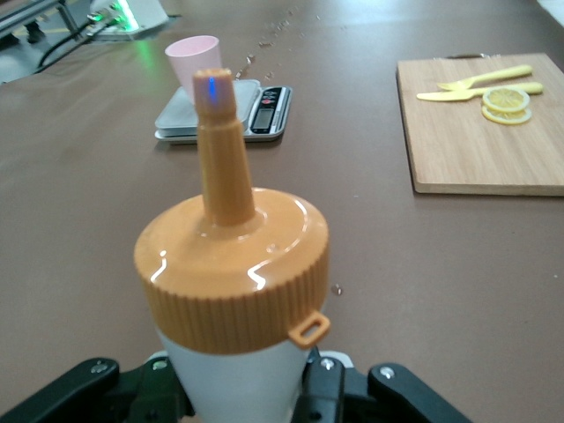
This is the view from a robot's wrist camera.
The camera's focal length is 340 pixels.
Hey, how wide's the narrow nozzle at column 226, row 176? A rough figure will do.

about 11mm

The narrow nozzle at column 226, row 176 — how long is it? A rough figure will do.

about 37mm

